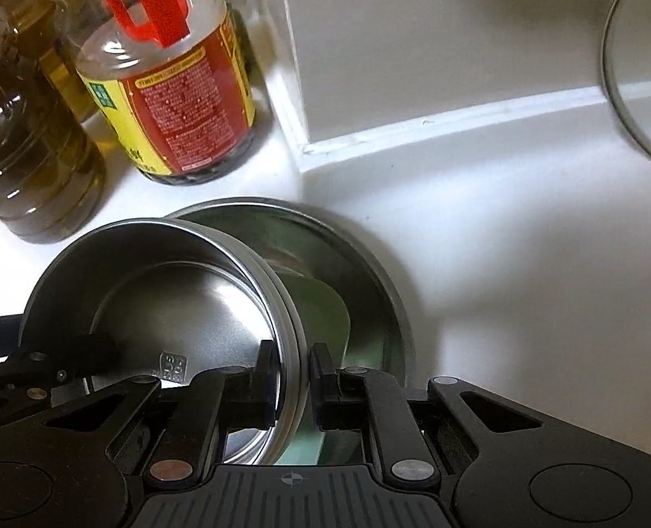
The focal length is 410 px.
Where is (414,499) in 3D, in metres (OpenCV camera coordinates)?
(0.014, 0.034, 0.052)

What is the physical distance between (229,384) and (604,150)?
0.377 meters

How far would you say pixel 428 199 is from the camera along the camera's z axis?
29.2cm

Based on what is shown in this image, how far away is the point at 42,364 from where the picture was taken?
11.1 centimetres

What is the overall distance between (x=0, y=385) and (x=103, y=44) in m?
0.202

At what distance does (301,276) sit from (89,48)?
0.195 meters

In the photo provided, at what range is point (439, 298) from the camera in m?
0.261

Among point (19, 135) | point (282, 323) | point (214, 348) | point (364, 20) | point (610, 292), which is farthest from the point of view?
point (610, 292)

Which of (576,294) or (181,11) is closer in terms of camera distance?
(181,11)

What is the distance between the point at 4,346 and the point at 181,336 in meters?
0.080

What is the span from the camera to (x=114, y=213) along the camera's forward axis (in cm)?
30.9

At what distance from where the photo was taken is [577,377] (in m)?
0.229

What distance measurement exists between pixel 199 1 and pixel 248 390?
225 mm

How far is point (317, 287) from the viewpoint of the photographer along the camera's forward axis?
0.243 m

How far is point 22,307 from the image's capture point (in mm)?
274

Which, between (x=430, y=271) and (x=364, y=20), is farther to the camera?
(x=430, y=271)

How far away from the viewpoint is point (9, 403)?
0.302 ft

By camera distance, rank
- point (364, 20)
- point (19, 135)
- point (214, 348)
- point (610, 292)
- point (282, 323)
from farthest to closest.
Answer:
point (610, 292), point (19, 135), point (364, 20), point (214, 348), point (282, 323)

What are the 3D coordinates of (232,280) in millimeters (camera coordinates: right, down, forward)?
(-36, 7, 159)

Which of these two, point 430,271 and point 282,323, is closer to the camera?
point 282,323

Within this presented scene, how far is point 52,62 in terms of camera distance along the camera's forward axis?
0.293m

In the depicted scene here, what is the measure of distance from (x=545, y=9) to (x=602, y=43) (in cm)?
6.2

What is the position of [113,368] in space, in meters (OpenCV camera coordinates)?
(-0.087, 0.044, 0.151)
